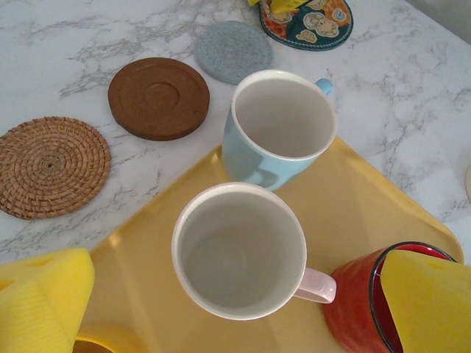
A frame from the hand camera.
If the red mug located at 358,319's image x-coordinate (increasing rightward) were mistakenly reported using the light blue mug located at 282,121's, would the value be too large or too small?
Too small
Scanning the photo from top to bottom, which of the red mug located at 358,319 or the light blue mug located at 282,121 would you reach last?
The red mug
